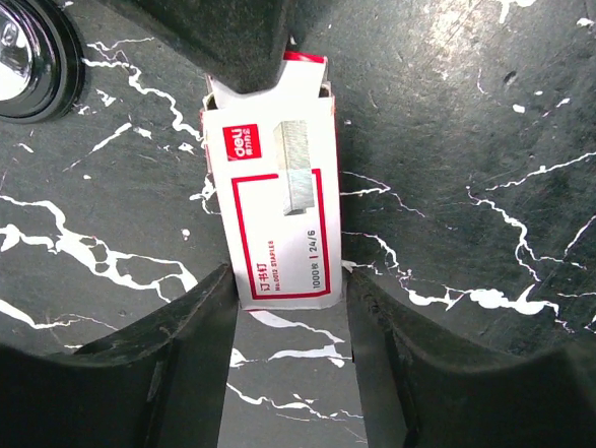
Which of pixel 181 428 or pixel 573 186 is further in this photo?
pixel 573 186

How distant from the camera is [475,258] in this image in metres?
0.145

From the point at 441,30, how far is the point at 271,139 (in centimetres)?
5.9

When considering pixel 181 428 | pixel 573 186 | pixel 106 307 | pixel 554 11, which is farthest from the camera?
pixel 106 307

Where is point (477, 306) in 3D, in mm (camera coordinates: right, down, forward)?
(70, 32, 154)

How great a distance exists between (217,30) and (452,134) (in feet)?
0.262

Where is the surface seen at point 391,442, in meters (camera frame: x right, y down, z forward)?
(0.018, 0.043, 0.078)

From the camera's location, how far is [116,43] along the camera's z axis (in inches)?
4.78

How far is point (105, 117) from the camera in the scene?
13.1cm

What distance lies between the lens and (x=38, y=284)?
160 mm

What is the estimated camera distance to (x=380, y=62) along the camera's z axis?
0.394 feet

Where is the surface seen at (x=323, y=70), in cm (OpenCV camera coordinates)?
(0.7, -4.1, 10.7)

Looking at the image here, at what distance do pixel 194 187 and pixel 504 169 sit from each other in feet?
0.344

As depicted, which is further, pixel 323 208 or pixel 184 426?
pixel 323 208

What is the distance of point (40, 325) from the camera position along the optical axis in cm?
17.0

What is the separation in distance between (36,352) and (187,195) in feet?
0.359

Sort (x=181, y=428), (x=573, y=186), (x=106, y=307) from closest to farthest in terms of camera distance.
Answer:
(x=181, y=428), (x=573, y=186), (x=106, y=307)

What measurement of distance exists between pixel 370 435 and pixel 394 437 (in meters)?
0.027

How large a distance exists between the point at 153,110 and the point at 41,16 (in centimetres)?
3.9

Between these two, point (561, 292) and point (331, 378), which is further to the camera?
point (331, 378)

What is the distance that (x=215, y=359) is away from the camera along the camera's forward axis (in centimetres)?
11.0

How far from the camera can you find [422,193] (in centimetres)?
13.6

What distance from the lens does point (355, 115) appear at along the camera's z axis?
0.416ft
